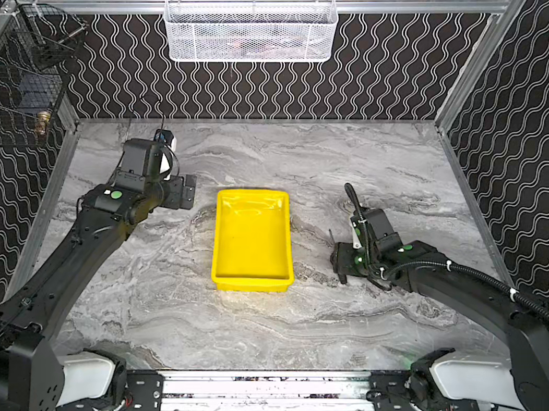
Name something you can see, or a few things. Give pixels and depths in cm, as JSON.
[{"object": "yellow plastic bin", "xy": [252, 250], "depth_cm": 95.7}, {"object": "aluminium base rail", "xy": [322, 394], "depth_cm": 77.3}]
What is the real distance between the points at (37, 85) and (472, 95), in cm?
117.1
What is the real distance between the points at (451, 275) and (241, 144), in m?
0.713
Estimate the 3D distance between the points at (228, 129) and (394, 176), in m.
0.506
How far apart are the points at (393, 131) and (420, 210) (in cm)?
28.3
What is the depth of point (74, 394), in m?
0.552
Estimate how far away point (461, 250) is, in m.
0.958
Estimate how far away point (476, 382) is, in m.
0.563
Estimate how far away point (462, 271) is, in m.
0.564
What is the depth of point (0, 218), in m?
0.914
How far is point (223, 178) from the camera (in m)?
1.091
